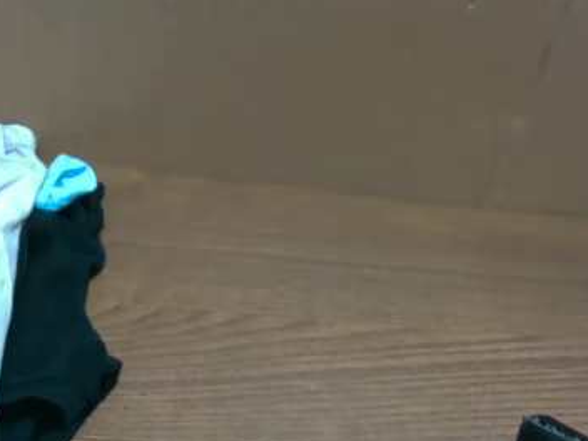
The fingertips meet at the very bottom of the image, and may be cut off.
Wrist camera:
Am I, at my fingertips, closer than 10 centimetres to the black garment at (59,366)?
no
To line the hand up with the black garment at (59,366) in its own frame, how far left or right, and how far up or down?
left 11.2 centimetres, down 12.3 centimetres
